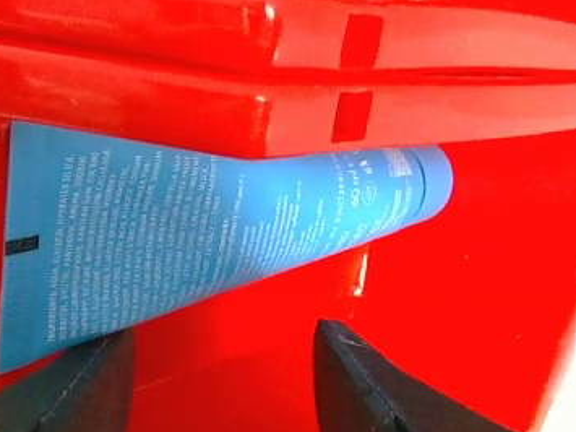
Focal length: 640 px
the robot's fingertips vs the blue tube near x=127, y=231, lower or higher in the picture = lower
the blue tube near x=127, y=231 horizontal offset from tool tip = left by 0.016m
